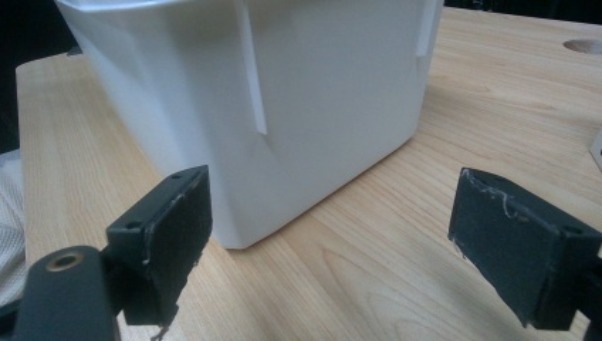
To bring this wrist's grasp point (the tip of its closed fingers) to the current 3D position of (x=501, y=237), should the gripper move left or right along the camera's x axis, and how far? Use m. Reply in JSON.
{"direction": "right", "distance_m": 0.040}

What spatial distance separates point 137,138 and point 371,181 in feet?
0.548

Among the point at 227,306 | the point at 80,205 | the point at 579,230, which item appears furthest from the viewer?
the point at 80,205

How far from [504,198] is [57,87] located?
1.510 feet

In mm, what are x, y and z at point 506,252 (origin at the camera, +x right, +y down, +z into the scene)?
(49, 20, 73)

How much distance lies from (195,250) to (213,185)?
0.144 ft

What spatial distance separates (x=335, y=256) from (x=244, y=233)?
0.151 feet

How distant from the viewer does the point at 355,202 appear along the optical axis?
0.180 m

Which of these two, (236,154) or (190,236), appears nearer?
(190,236)

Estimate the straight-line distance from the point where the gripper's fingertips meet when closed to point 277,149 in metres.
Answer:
0.031

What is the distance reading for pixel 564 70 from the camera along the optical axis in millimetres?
292

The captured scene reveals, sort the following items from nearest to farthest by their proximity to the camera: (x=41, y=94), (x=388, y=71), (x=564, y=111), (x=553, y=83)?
(x=388, y=71), (x=564, y=111), (x=553, y=83), (x=41, y=94)

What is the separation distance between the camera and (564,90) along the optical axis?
262mm

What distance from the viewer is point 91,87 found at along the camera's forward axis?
0.357 m

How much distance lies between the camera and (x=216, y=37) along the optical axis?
92 millimetres

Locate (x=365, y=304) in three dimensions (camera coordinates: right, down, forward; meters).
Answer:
(0.028, 0.058, 0.132)

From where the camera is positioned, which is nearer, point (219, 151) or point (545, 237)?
point (545, 237)

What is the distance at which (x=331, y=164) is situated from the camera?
16.4 cm

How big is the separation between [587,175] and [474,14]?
1.228 ft

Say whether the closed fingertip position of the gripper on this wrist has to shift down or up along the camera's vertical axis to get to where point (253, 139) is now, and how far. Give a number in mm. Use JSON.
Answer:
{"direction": "up", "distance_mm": 18}

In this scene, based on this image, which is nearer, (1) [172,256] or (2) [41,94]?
(1) [172,256]

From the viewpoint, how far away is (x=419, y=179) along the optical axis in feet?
0.625

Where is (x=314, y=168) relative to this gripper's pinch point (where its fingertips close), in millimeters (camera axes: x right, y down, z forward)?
(-2, -7, 44)

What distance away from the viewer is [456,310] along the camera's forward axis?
5.02 inches

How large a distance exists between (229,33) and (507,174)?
182mm

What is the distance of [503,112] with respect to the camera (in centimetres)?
24.2

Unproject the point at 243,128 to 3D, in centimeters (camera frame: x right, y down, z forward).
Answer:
(-2.1, -1.6, 11.6)
